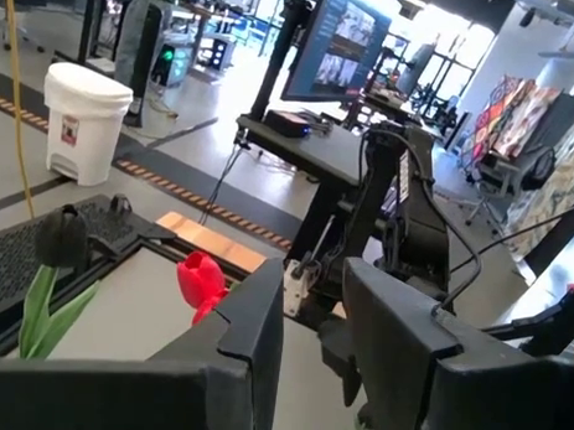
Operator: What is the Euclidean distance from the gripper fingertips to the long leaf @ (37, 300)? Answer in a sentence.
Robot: From the end effector fingertips to the long leaf @ (37, 300) it is 264 mm.
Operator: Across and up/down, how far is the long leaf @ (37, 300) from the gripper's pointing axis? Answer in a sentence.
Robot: Aligning the claw with the long leaf @ (37, 300) in the tool frame takes 186 mm to the left and 105 mm down.
